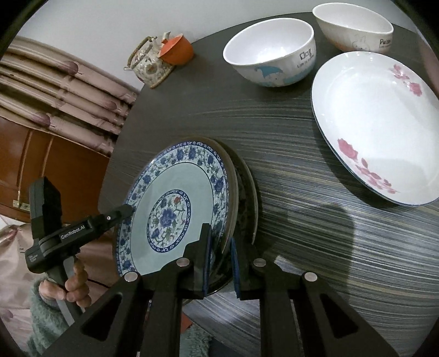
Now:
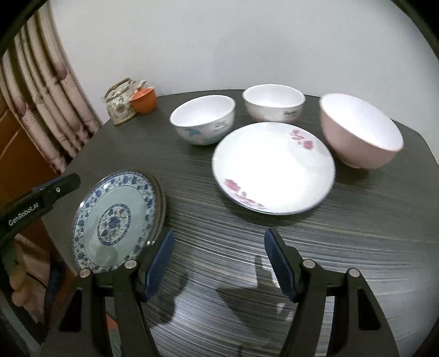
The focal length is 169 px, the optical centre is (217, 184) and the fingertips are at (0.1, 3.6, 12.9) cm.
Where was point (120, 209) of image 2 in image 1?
[175, 197]
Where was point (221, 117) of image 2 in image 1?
[305, 45]
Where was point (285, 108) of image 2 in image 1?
[379, 35]
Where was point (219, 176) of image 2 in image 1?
[328, 135]
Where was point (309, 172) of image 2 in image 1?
[425, 131]
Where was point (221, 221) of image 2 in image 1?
[331, 204]
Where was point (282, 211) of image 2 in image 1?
[417, 197]
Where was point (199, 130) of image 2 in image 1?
[278, 67]
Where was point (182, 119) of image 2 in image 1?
[242, 55]
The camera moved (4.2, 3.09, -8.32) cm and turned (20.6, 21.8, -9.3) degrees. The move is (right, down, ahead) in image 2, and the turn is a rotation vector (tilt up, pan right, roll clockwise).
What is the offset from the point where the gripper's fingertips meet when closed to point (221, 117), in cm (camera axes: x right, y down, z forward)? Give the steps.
Match in image 1: (305, 45)
Lens distortion: too large to triangulate
Depth ≈ 24.8 cm
Right of the camera ≈ 0.6 cm
Down from the camera ≈ -10.2 cm
From the fingertips = (right, down, depth) − fingertips = (0.6, -10.2, 24.8) − (0.1, 3.6, 12.9) = (0.5, -13.8, 11.9) cm
Would closing now pinch that exact spot? no
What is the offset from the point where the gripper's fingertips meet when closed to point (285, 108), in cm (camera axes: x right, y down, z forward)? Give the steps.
Match in image 1: (379, 35)
Lens distortion: too large to triangulate
Depth ≈ 24.0 cm
Right of the camera ≈ 11.0 cm
Down from the camera ≈ -12.2 cm
From the fingertips = (right, down, depth) − fingertips = (11.0, -12.2, 24.0) − (0.1, 3.6, 12.9) = (10.9, -15.8, 11.1) cm
Would closing now pinch that exact spot? no
